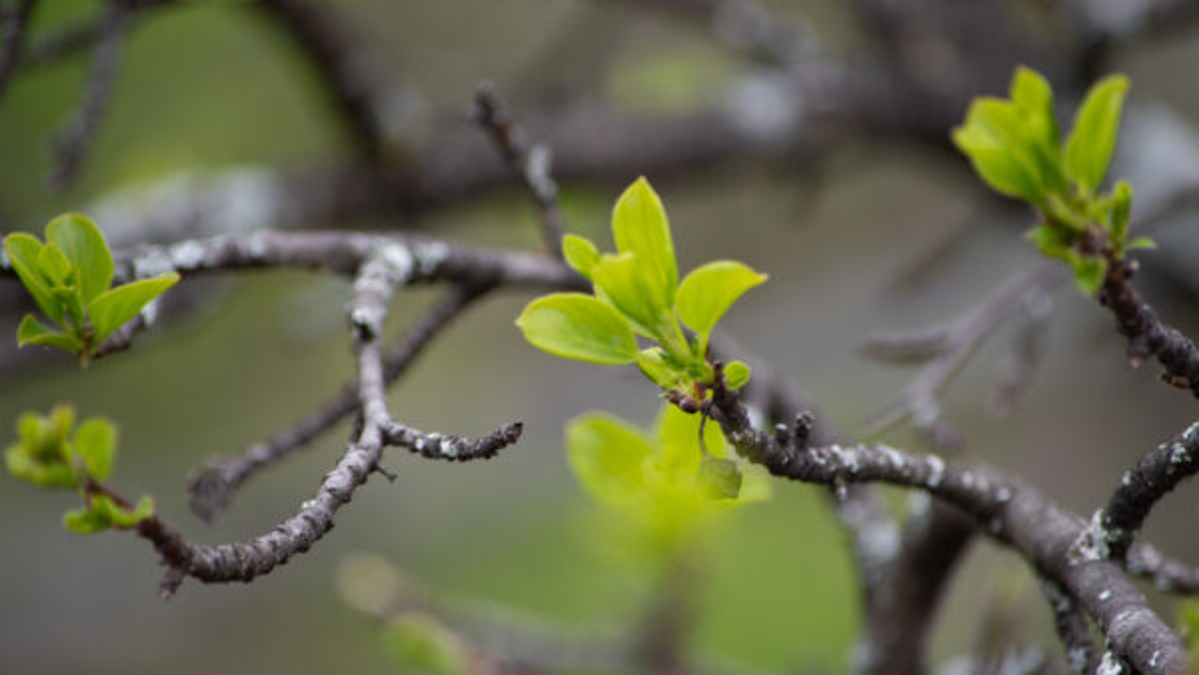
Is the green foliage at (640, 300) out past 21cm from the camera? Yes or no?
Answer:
Yes
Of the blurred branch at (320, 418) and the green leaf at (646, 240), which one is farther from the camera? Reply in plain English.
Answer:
Ranking the green leaf at (646, 240) and the blurred branch at (320, 418) by depth, the farther comes out as the blurred branch.
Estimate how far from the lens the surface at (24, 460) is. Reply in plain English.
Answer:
From where the picture was taken, the surface at (24, 460) is about 30.6cm away.
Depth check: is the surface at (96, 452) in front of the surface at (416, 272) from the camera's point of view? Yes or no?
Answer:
Yes
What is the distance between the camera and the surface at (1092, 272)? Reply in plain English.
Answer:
From the lens, the surface at (1092, 272) is about 34.6cm away.
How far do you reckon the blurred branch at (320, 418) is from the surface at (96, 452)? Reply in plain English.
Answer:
The Euclidean distance from the blurred branch at (320, 418) to the surface at (96, 452) measures 8.9cm.
